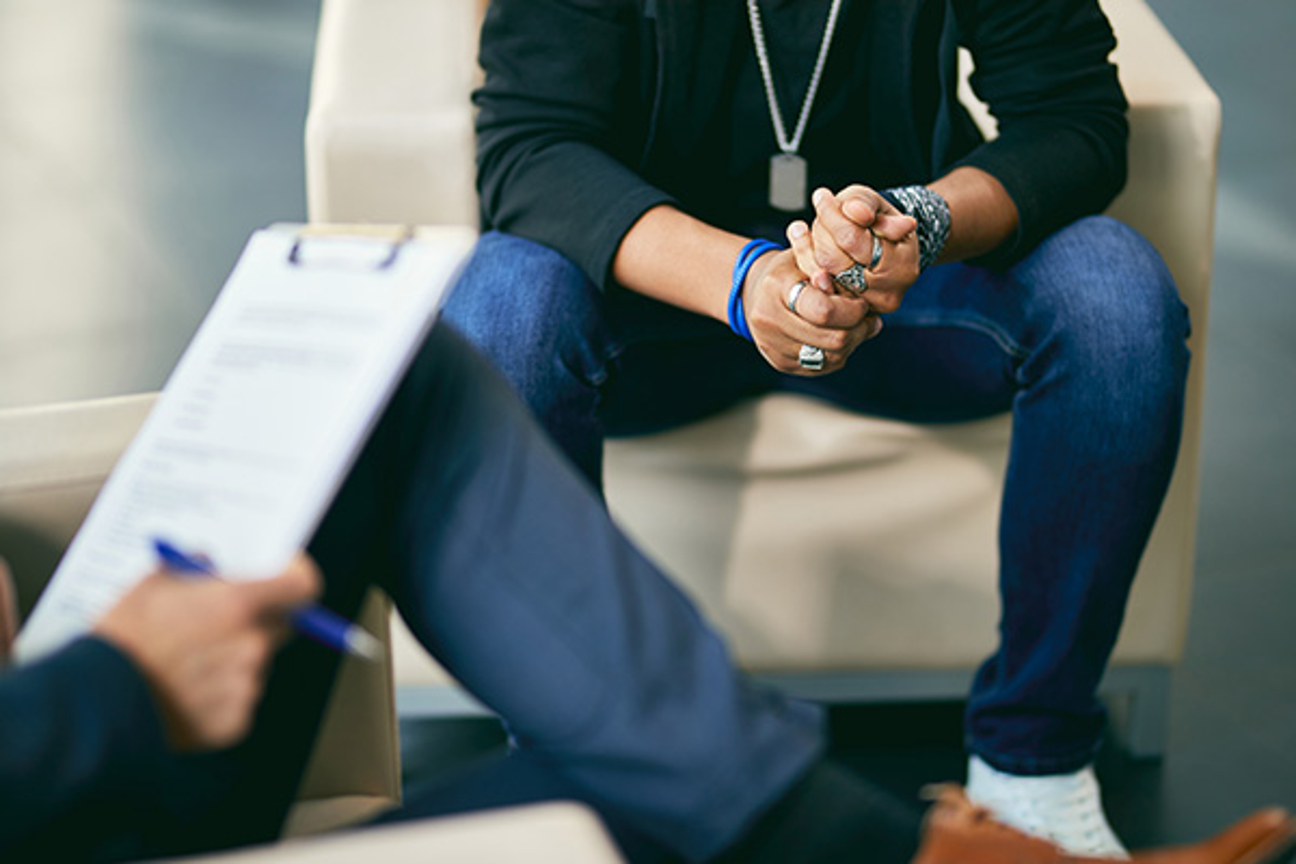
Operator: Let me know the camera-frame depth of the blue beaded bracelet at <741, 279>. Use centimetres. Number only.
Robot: 175.1
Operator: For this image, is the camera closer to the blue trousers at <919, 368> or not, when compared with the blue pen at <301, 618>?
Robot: no
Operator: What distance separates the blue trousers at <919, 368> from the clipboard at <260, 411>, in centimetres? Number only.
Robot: 68.3
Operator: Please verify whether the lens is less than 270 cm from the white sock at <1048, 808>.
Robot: yes
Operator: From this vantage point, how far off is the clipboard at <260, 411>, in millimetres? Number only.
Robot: 1305
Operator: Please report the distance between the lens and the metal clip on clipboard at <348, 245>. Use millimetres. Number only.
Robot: 1349
